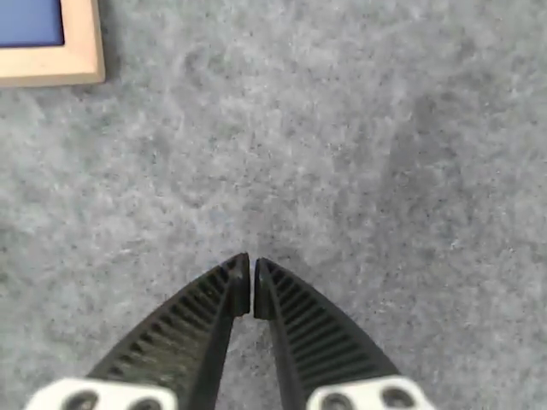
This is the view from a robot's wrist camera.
depth reading for the spot at pixel <328, 76>	0.149 m
farther from camera (the spot at pixel <437, 47> vs the spot at pixel <208, 299>)	the spot at pixel <437, 47>
depth of the spot at pixel <220, 143>	0.140 m
